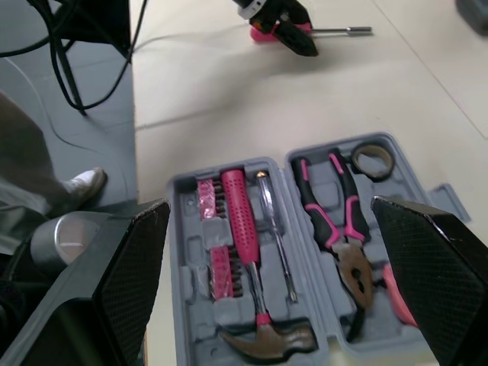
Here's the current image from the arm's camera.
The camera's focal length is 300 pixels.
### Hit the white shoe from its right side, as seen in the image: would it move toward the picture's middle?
no

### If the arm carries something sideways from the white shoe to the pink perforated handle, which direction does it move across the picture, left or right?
right

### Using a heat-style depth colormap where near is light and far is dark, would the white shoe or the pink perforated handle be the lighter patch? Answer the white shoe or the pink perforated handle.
the pink perforated handle

